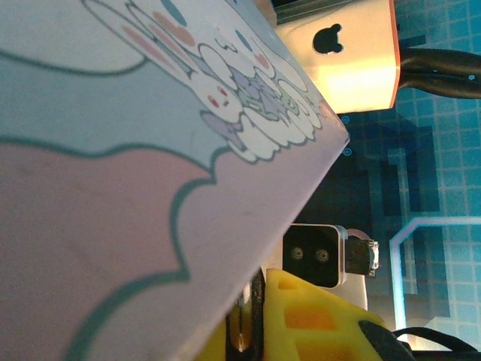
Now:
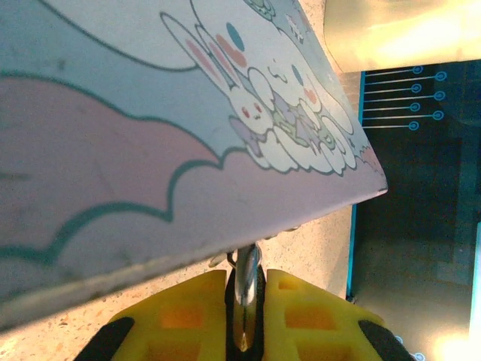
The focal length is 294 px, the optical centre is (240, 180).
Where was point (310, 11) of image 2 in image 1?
hidden
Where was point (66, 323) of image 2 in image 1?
out of view
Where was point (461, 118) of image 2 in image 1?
[364, 153]
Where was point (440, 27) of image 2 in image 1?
[341, 88]
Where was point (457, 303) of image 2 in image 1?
[383, 313]
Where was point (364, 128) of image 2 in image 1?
hidden
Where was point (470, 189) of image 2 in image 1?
[379, 212]
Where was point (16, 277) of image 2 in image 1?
out of view
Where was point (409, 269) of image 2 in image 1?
hidden
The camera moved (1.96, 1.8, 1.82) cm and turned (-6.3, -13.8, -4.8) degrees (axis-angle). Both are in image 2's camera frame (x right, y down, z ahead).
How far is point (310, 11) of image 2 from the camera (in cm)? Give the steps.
In image 1: hidden, so can't triangulate
Estimated depth: about 35.2 cm
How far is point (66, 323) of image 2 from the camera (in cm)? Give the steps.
In image 1: out of view, so can't triangulate
Estimated depth: about 14.1 cm
